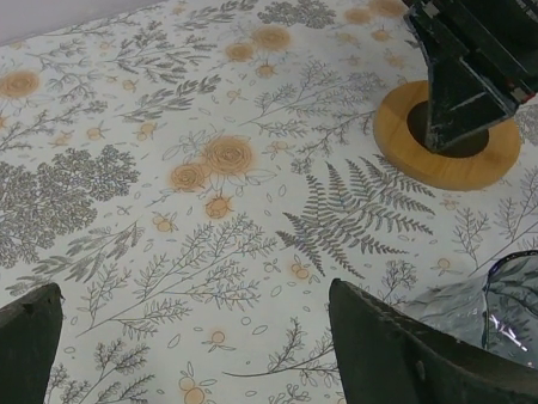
Operator: How far must I translate sideways so my jaws align with the wooden disc, in centimeters?
Robot: 22.4 cm right
Operator: What's the distance to the wooden disc from the camera position, in centimeters?
Robot: about 37.6 cm
